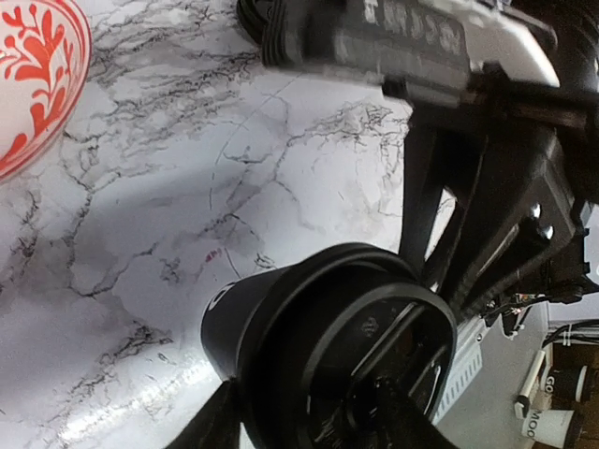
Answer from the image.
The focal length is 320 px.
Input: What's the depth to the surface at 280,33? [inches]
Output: 2.7 inches
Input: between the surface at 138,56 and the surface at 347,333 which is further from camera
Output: The surface at 138,56
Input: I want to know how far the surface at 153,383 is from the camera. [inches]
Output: 6.3 inches
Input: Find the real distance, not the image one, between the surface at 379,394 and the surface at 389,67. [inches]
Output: 3.5 inches
